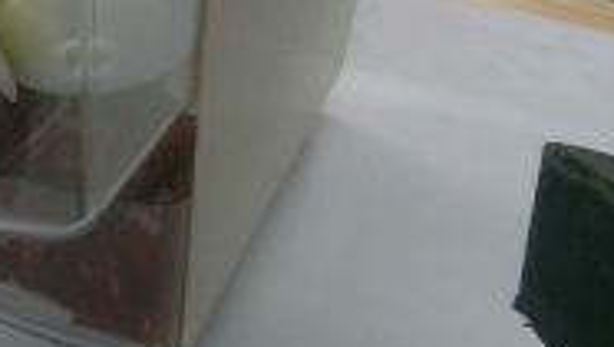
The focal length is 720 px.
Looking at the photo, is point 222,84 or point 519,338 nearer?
point 222,84

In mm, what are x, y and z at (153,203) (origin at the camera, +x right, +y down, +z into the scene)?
(-33, 6, 150)

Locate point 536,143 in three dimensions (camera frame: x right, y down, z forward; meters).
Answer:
(0.094, -0.013, 0.322)

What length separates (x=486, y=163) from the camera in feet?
1.00

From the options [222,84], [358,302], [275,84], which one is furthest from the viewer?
[358,302]

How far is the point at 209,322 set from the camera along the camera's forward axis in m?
0.22

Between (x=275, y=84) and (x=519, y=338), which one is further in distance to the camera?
(x=519, y=338)

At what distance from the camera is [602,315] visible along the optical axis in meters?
0.09

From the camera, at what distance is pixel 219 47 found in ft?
0.42

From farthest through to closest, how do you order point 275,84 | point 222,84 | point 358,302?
point 358,302 → point 275,84 → point 222,84

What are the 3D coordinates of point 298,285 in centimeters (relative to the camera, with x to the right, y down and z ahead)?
(-0.4, 3.7, 24.2)

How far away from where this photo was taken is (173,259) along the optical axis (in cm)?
16.1

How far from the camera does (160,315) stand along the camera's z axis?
0.17 m

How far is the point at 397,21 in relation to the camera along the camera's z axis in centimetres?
38.4

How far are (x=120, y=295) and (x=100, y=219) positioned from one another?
0.03 metres

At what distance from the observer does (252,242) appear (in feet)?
0.83

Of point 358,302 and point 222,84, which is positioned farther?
point 358,302

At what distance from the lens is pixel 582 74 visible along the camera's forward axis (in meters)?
0.37

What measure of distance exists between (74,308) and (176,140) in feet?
0.21

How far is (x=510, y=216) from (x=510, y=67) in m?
0.11

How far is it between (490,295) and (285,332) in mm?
72

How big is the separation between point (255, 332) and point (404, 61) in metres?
0.18

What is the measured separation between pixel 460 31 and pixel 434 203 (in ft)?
0.45
